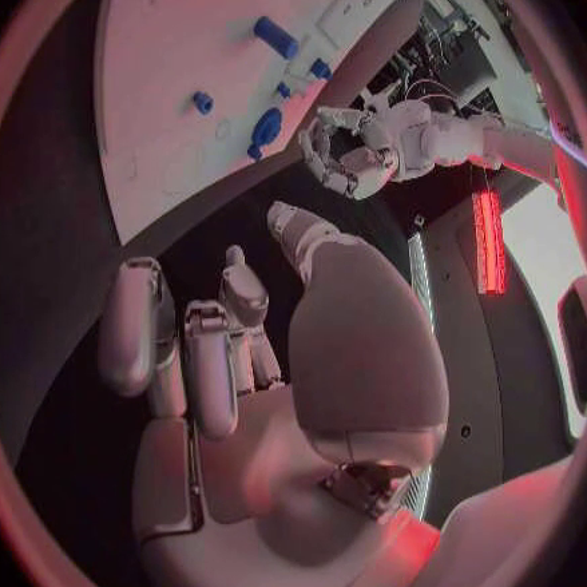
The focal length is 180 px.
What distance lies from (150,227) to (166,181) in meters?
0.08

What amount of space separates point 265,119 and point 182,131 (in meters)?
0.14

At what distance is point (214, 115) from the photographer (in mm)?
142

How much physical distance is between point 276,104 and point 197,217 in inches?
8.42

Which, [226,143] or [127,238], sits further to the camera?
[226,143]

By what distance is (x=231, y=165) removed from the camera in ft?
0.84

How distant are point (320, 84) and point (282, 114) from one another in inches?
4.24

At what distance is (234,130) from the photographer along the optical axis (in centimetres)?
19.0

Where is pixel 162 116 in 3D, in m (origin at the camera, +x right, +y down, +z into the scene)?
(-0.104, -0.112, 0.092)

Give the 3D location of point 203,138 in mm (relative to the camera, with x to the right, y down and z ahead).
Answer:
(-98, -137, 155)

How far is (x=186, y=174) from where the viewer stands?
17.6cm

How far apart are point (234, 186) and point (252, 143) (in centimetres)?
11.7

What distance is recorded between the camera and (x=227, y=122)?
0.549 feet

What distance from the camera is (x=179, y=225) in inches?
10.48

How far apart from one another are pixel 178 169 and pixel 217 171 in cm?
8.5

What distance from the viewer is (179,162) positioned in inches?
5.96

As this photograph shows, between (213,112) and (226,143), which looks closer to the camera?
(213,112)

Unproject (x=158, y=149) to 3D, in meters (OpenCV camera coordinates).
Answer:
(-0.120, -0.102, 0.113)

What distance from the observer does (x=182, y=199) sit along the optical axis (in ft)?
0.67

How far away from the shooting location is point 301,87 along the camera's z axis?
0.23m
